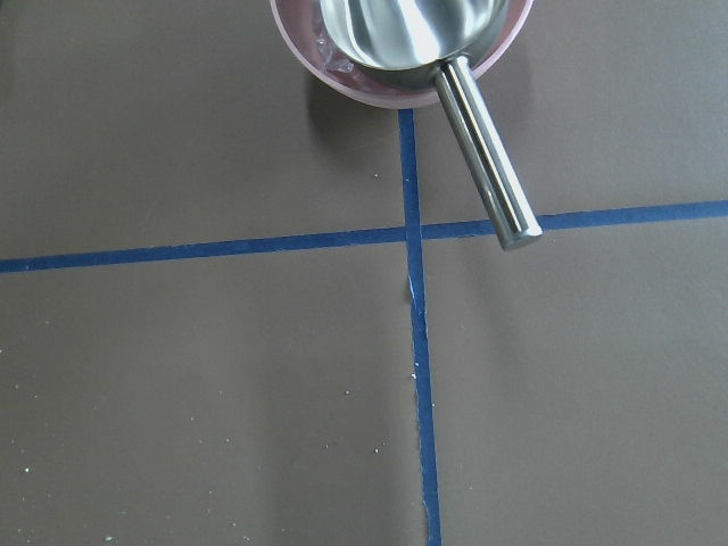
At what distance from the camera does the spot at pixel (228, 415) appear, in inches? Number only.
14.4

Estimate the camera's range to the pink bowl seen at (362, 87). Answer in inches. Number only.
11.6

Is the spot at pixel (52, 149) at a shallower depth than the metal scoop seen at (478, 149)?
No.

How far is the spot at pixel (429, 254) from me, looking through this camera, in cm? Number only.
35.1

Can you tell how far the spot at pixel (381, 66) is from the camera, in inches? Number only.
10.6

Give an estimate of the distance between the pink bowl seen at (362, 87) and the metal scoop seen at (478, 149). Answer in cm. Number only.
8.7

